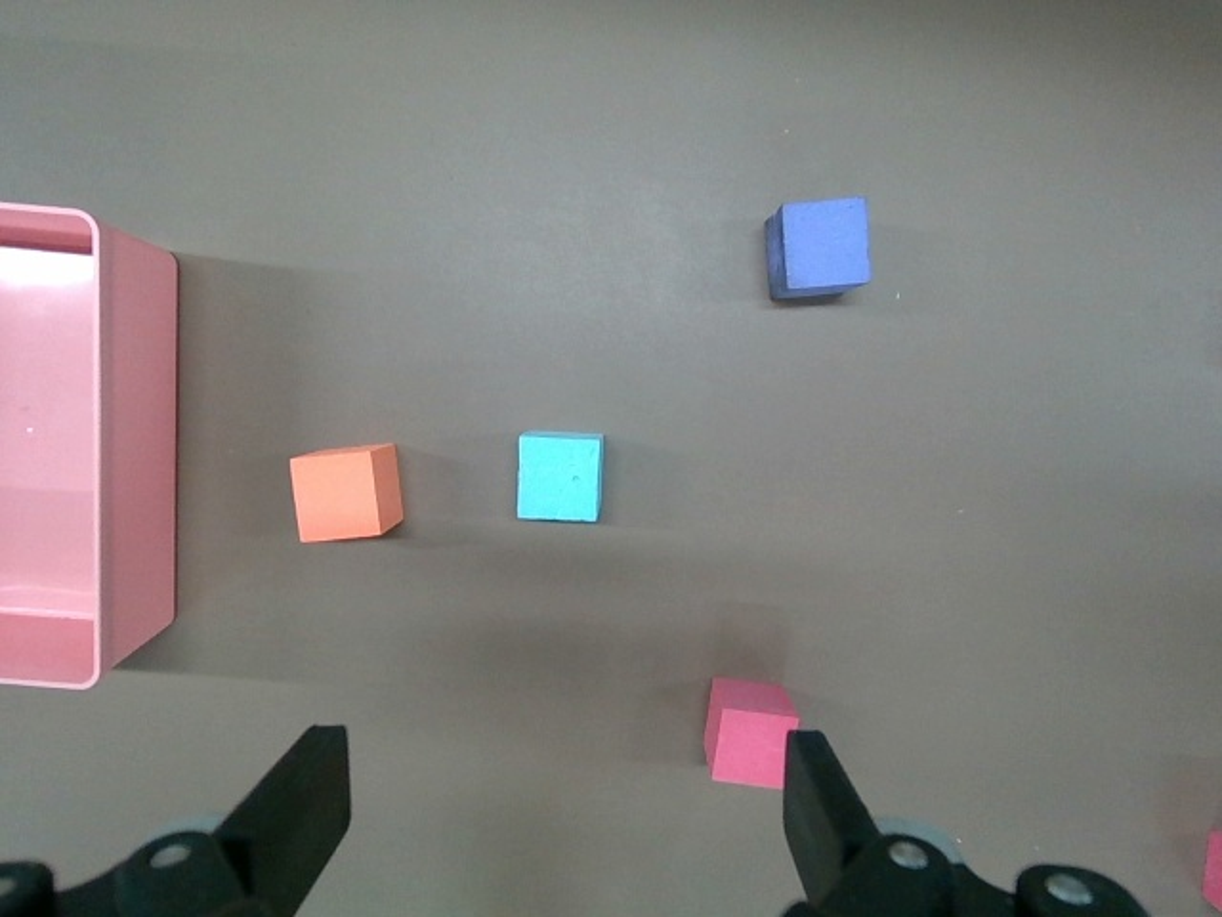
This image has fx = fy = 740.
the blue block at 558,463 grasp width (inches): 2.3
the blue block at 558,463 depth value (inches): 20.8
